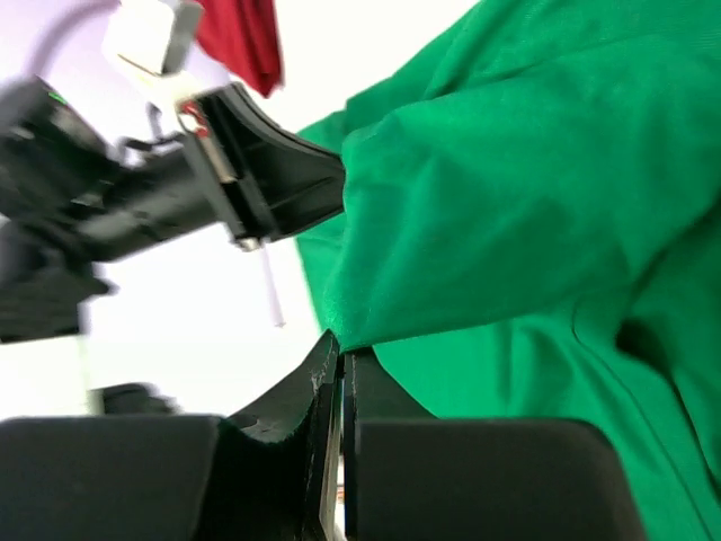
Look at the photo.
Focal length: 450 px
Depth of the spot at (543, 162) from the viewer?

134 mm

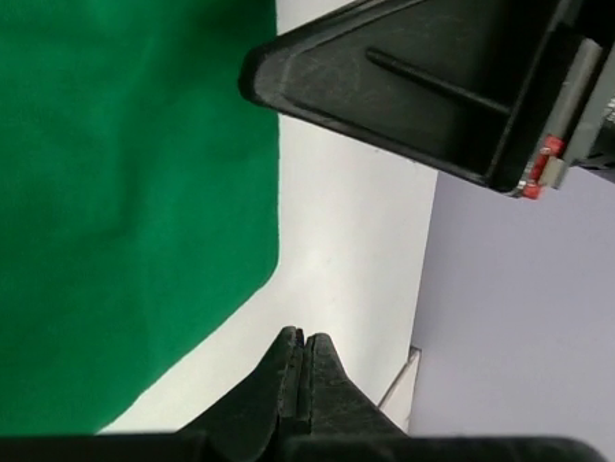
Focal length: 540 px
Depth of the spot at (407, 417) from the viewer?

859 mm

